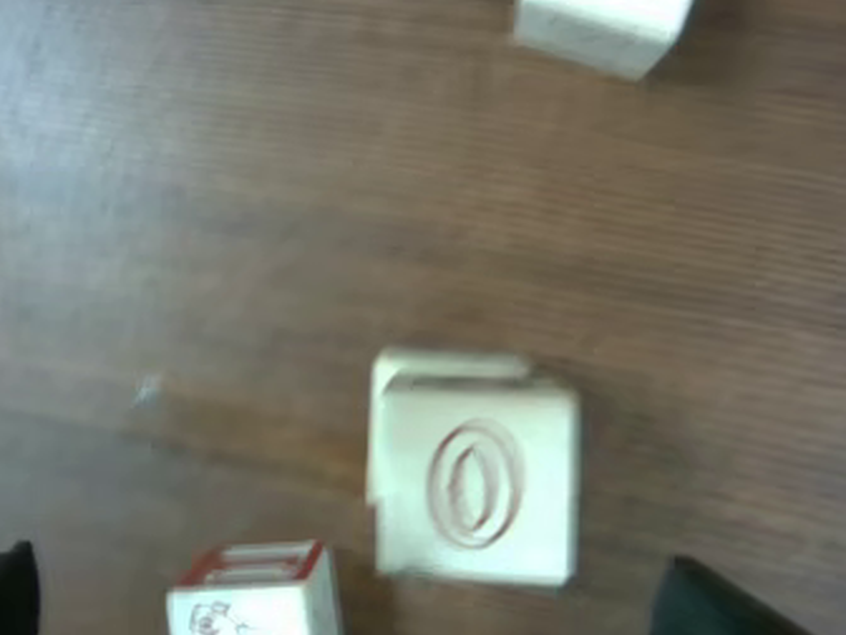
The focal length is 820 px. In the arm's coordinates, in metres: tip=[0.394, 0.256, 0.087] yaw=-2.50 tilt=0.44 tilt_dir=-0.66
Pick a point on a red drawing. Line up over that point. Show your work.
Red drawing: at (479, 474)
Going straight down, the gripper lands at: (374, 507)
Gap right in the image ≈ 0.017 m
Gap up in the image ≈ 0.006 m
Image right, in the arm's axes = (cos(yaw), sin(yaw)) = (cos(-2.50), sin(-2.50)) = (-0.801, -0.598)
Image up, in the arm's axes = (-sin(yaw), cos(yaw)) = (0.598, -0.801)
Move = gap right · image right + gap up · image up = 0.017 · (-0.801, -0.598) + 0.006 · (0.598, -0.801) = (-0.010, -0.015) m
Target = tip + move = (0.394, 0.256) + (-0.010, -0.015) = (0.384, 0.241) m
Length of the move = √((-0.010)² + (-0.015)²) = 0.018 m
Lined up before the move (within 0.02 m)? 0.018 < 0.02, so yes
